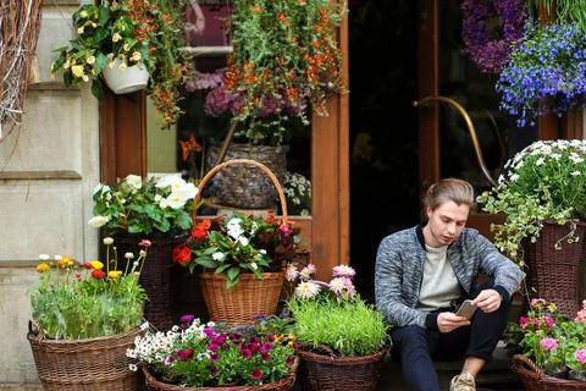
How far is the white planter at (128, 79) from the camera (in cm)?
529.7
